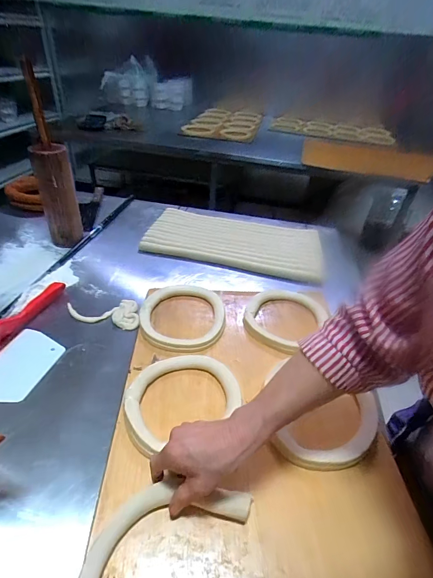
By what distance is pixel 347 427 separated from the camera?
48.0 centimetres

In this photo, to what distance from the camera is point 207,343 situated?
0.605 metres

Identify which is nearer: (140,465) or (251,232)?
(140,465)

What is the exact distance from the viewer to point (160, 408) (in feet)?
1.601

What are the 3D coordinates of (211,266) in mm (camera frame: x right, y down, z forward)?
(-13, -59, 825)

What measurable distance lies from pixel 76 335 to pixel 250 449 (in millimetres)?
410

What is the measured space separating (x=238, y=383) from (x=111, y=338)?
0.841 ft

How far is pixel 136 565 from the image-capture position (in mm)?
350

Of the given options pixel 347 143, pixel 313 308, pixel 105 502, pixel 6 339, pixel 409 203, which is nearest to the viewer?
pixel 105 502

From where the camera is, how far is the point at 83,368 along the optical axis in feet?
1.840

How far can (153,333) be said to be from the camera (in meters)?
0.616

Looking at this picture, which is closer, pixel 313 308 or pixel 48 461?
pixel 48 461

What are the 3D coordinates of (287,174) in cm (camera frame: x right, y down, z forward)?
(43.7, -70.9, 197.5)

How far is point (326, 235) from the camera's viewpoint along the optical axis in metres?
0.999

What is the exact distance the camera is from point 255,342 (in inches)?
24.20

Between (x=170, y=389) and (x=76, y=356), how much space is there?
0.624ft

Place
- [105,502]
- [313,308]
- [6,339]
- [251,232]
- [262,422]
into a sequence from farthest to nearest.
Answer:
[251,232]
[313,308]
[6,339]
[105,502]
[262,422]

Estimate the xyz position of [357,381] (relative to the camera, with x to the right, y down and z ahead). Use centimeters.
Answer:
(15.8, 10.4, 35.7)

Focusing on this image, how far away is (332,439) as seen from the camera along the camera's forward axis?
0.477 m

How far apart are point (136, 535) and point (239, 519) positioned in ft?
0.397

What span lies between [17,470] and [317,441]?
1.371 ft

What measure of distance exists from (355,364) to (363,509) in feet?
0.673

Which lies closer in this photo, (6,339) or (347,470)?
(347,470)
